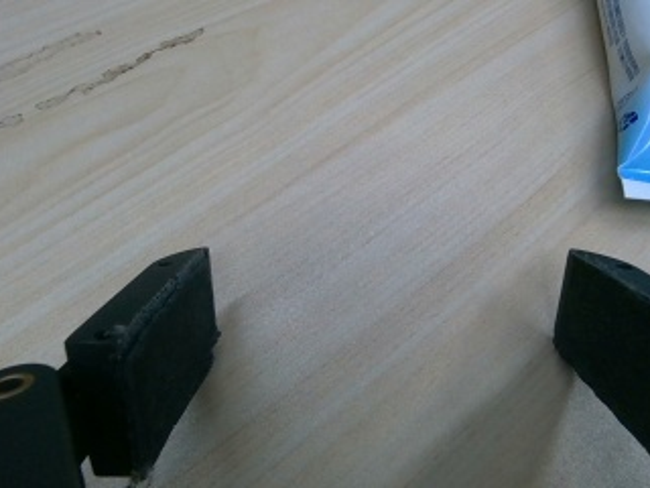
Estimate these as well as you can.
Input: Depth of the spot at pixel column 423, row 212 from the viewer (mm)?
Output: 120 millimetres
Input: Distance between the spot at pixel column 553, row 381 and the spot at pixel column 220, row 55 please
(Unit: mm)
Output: 142 millimetres
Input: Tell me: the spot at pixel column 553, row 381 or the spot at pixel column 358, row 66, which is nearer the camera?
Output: The spot at pixel column 553, row 381
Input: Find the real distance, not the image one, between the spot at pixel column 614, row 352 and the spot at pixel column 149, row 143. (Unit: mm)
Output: 131 millimetres
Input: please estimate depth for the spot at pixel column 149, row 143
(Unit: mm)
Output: 137 millimetres
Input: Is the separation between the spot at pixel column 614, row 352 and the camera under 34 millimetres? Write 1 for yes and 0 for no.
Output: 0
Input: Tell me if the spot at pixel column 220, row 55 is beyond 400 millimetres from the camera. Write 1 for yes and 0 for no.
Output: 0
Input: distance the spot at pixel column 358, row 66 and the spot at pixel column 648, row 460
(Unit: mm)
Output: 135 millimetres
